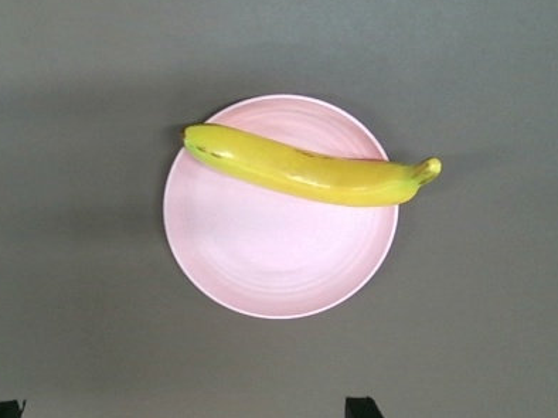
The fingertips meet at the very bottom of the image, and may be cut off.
Question: How does the arm need to move the fingertips, in the gripper frame, to reach the banana?
Answer: right: 8 centimeters; up: 6 centimeters; forward: 28 centimeters

